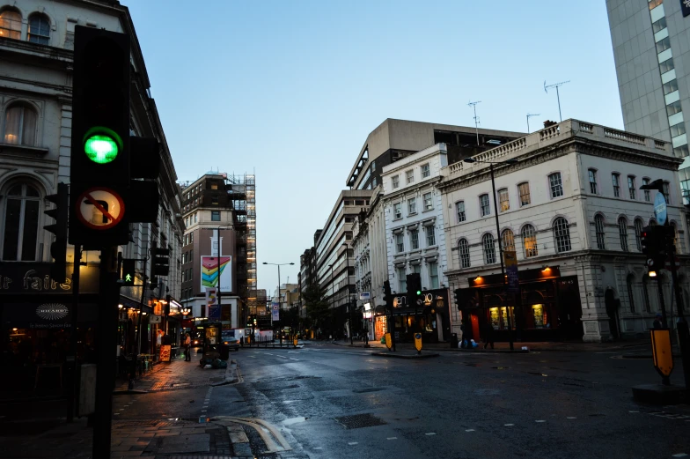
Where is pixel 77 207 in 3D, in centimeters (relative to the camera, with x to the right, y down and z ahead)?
(-215, -18, 401)

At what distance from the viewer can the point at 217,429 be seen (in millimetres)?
9305

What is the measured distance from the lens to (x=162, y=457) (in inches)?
280

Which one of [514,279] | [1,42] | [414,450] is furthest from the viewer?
[514,279]

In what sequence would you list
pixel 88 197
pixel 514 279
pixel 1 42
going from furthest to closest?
pixel 514 279
pixel 1 42
pixel 88 197

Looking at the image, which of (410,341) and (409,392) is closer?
(409,392)

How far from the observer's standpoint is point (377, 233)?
57125 millimetres

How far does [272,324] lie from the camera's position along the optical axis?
2980 inches

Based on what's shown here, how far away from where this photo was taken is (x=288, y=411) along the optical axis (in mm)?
11219

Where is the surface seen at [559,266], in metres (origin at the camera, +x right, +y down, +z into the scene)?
(15.08, 2.60, 35.19)

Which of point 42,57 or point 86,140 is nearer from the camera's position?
point 86,140

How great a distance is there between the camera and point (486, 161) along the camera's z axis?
39.4 m

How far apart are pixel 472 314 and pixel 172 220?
29322 mm

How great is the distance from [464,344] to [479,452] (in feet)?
86.6

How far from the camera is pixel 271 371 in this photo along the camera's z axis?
74.4 ft

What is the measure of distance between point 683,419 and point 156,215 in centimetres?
885

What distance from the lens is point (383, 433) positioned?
8.43 metres

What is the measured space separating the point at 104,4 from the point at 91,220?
24.9 m

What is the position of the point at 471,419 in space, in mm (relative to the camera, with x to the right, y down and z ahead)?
(2289, 3445, 9062)

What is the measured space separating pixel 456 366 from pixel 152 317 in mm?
17300

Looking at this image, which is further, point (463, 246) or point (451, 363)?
point (463, 246)

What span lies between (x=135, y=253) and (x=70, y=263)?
741 cm

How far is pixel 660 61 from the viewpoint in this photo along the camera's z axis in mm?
69750
